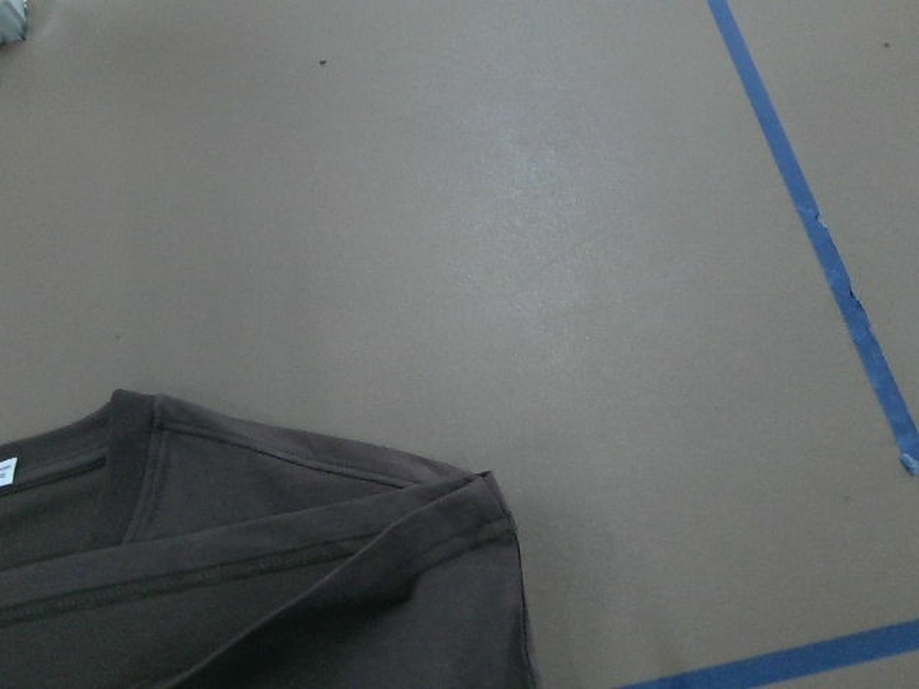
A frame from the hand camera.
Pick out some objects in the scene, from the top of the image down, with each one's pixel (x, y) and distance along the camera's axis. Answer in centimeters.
blue tape: [878, 369], 28.5 cm
dark gray shirt: [157, 541], 27.0 cm

